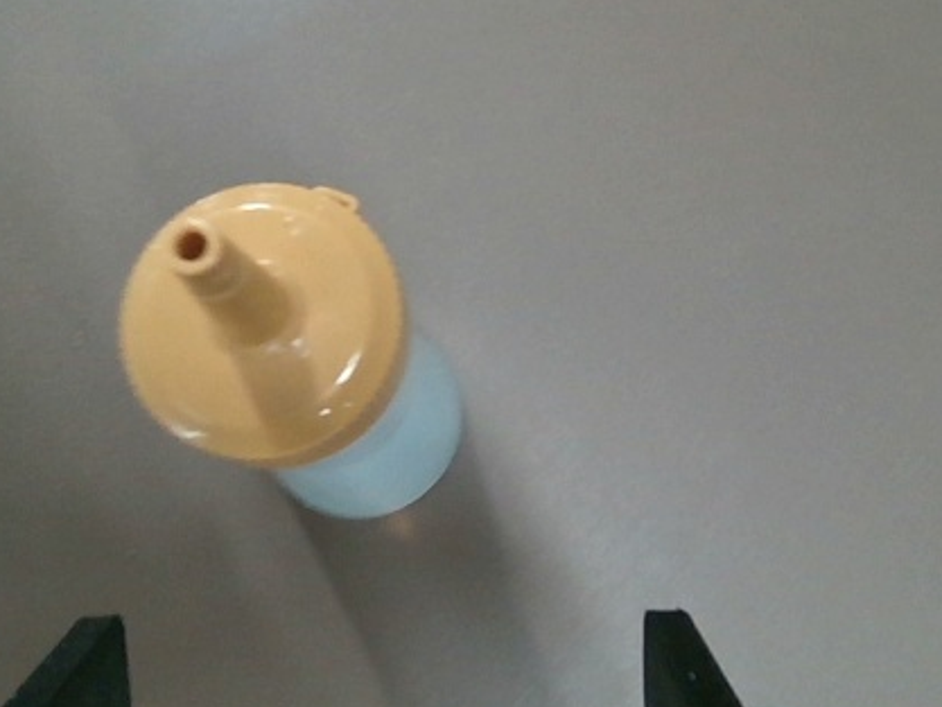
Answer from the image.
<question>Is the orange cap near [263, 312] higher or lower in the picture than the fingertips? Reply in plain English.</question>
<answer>In the picture, the orange cap near [263, 312] appears higher than the fingertips.</answer>
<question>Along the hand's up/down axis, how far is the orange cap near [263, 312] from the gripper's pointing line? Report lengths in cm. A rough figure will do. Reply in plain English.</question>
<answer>That's 6 cm up, gripper frame.</answer>
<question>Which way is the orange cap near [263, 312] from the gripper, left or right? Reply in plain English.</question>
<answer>Should be left.</answer>
